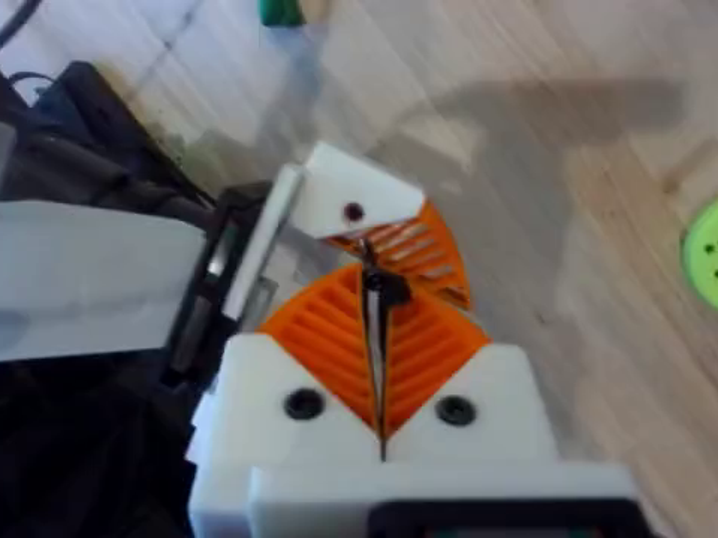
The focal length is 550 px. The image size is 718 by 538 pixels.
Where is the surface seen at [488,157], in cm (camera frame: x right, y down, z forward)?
(9.4, -8.1, 39.5)

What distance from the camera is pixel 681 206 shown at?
0.38m

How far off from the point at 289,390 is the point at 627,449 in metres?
0.39

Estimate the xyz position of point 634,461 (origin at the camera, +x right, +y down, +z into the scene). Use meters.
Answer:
(0.222, 0.155, 0.439)

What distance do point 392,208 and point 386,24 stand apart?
0.21 meters

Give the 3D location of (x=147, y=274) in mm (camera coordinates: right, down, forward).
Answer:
(-86, 2, 226)

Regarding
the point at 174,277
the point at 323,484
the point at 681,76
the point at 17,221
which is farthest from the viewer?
the point at 681,76

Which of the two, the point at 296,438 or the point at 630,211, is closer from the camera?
the point at 296,438

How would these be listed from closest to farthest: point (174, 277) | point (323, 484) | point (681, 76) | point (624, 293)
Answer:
point (323, 484) → point (174, 277) → point (681, 76) → point (624, 293)

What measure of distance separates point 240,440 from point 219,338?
0.415 ft

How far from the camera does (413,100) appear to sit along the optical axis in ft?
1.29

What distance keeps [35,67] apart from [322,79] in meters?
0.24

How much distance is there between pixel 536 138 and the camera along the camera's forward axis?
385 millimetres

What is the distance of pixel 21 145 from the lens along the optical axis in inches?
10.08

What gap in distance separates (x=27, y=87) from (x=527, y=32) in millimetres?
394

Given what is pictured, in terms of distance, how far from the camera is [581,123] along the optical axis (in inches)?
14.82

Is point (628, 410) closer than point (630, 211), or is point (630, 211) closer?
point (630, 211)

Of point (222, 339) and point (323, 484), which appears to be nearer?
point (323, 484)

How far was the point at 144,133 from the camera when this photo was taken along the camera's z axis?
1.448 ft

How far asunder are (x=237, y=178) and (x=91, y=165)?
180 mm

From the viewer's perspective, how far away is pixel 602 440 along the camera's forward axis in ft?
1.44

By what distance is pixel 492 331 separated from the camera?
43.2 centimetres

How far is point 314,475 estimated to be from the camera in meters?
0.11
